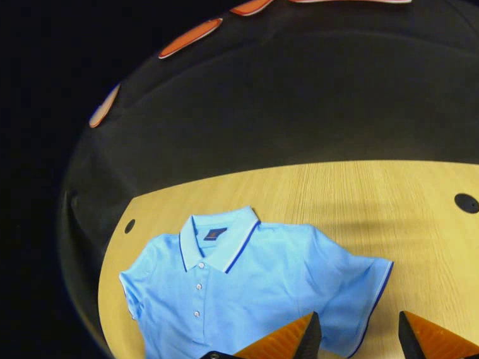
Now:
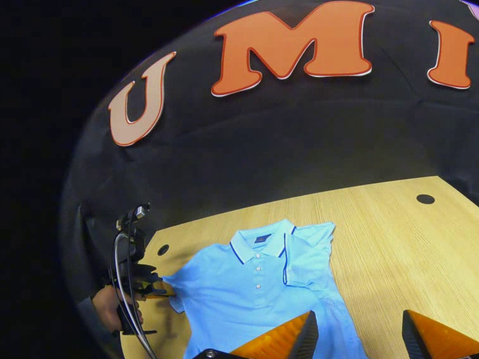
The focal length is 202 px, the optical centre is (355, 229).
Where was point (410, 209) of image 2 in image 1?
[439, 212]
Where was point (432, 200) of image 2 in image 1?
[476, 206]
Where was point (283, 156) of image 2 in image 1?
[255, 110]
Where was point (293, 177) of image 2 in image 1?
[273, 140]
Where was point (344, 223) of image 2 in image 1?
[330, 228]
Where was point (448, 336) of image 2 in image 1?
on the gripper
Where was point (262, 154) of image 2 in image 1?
[225, 108]
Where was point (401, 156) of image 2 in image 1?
[446, 128]
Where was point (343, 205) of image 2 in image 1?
[339, 191]
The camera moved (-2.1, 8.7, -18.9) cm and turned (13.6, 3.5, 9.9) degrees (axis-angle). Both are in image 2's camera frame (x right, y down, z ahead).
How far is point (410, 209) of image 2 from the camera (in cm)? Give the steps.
Same point in image 1: (439, 212)
Lens distortion: too large to triangulate
Depth ≈ 49.2 cm
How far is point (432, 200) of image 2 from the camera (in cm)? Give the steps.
Same point in image 1: (476, 206)
Lens distortion: too large to triangulate
Depth ≈ 51.9 cm
